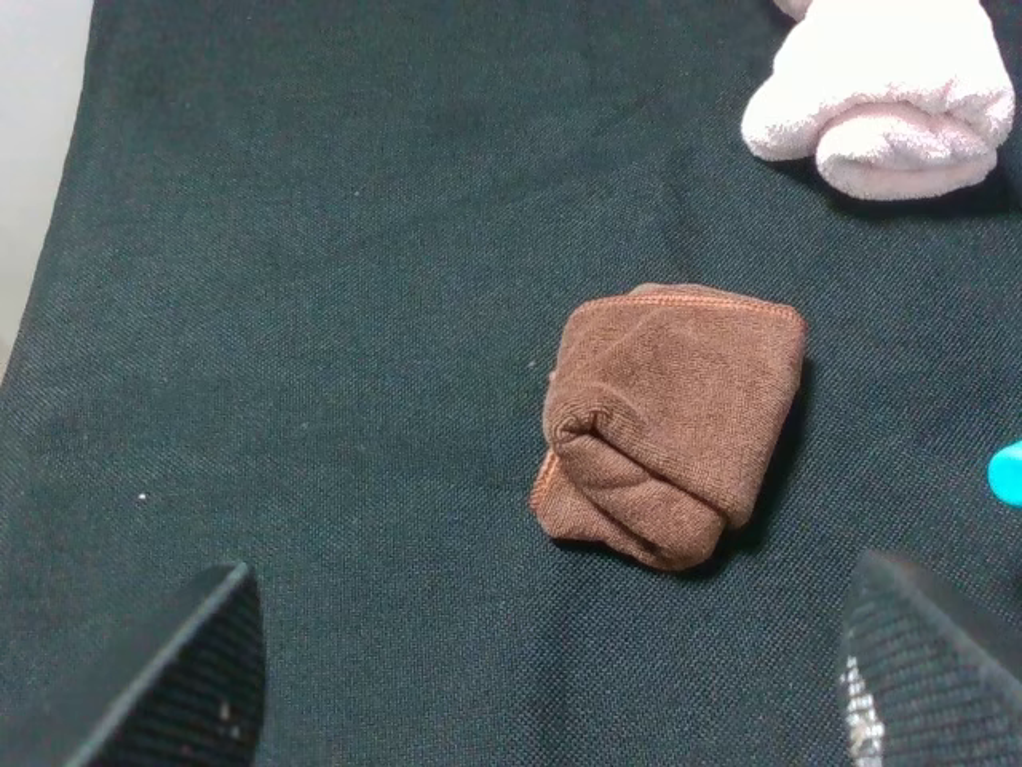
(1) Not the length, the width: how wide is the towel seen at (673,390)?
Solution: Around 8.7 centimeters
(2) Estimate the camera's range to the towel seen at (673,390).
Solution: Around 36.7 centimeters
